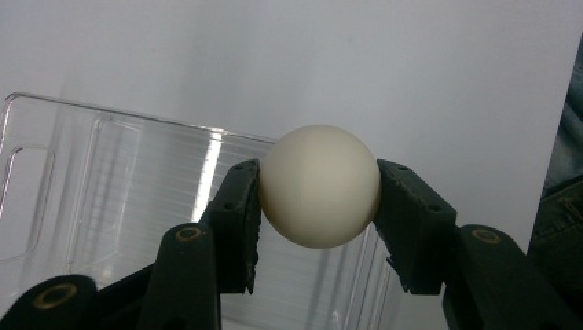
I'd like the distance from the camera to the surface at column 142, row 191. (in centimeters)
Its depth is about 26.7 cm.
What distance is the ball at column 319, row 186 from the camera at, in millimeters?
Depth: 77 mm.
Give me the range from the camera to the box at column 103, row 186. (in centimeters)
27.1 cm.
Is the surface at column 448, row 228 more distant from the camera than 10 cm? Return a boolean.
False
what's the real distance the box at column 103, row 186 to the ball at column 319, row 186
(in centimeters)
I'd say 26.5 cm.
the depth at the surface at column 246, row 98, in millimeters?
Roughly 257 mm from the viewpoint.
